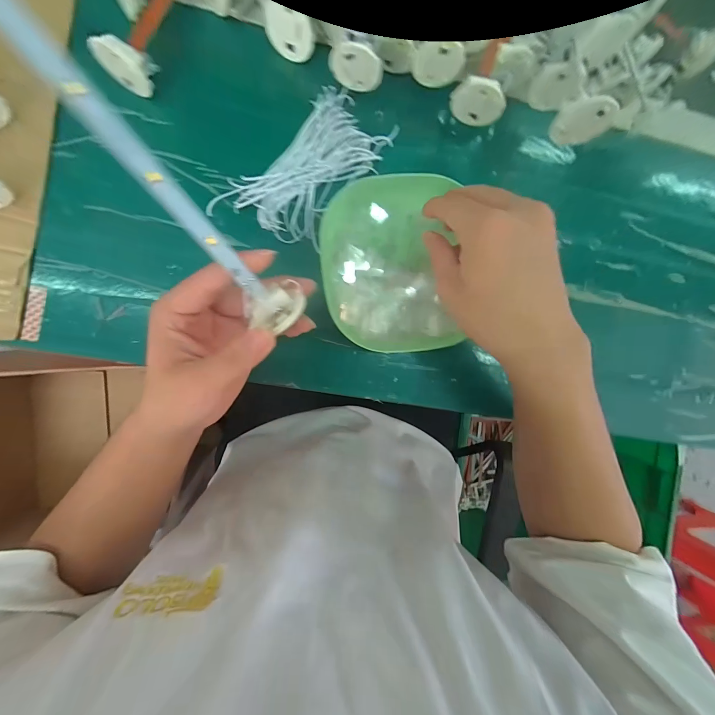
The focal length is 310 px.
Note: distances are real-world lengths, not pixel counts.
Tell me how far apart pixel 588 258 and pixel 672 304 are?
0.110m

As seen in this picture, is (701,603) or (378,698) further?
(701,603)

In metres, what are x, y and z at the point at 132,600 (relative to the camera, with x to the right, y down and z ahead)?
(-0.124, 0.134, 0.172)

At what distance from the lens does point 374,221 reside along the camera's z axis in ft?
0.909

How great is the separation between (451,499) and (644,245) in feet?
1.232

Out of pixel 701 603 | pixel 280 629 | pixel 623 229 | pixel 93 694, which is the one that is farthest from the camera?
pixel 701 603

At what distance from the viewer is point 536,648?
0.583ft

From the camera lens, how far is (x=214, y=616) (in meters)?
0.163

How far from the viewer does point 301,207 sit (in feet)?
0.881

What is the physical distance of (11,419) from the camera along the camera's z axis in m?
0.837

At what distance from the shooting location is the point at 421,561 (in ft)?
0.737

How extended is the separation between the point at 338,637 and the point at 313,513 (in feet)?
0.315

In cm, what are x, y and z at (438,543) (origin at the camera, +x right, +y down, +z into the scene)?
(6.3, 14.5, 24.3)

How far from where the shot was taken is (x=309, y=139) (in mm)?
266

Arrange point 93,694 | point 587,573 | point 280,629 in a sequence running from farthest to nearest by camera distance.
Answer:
point 587,573 → point 280,629 → point 93,694

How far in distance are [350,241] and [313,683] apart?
0.283 meters

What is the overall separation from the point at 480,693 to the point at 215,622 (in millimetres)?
134

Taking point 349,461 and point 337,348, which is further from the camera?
point 349,461

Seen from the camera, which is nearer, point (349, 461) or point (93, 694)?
point (93, 694)

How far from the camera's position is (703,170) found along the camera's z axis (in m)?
0.335

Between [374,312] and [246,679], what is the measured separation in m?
0.236

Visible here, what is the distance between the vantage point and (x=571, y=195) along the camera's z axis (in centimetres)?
30.7

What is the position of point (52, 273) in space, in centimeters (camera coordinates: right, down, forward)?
(-24.6, -6.8, 25.2)
